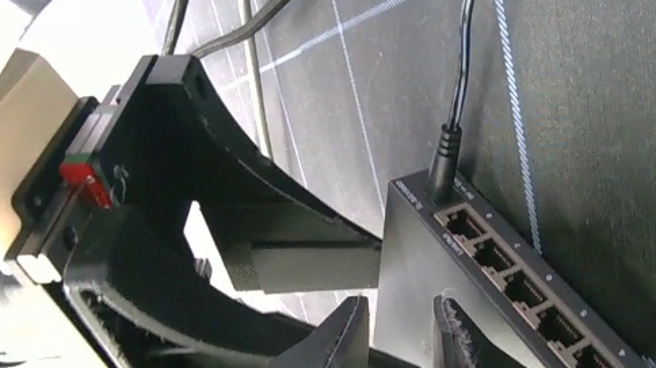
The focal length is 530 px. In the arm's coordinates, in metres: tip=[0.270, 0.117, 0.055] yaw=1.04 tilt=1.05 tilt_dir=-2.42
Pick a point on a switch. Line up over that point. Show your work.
Switch: pixel (420, 256)
Going straight down, the gripper lands at: (458, 282)
Gap right in the picture ≈ -0.021 m
Gap up in the picture ≈ -0.003 m
Picture right, in the arm's axes = (cos(yaw), sin(yaw)) = (cos(1.04), sin(1.04)) = (0.506, 0.862)
Picture up, in the arm's axes = (-sin(yaw), cos(yaw)) = (-0.862, 0.506)
Move = gap right * picture right + gap up * picture up = -0.021 * (0.506, 0.862) + (-0.003) * (-0.862, 0.506) = (-0.008, -0.020) m
Goal = tip + move = (0.270, 0.117) + (-0.008, -0.020) = (0.262, 0.097) m
Distance to move = sqrt((-0.008)^2 + (-0.020)^2) = 0.022 m
Lined up before the move (within 0.02 m)? 0.022 >= 0.02, so no
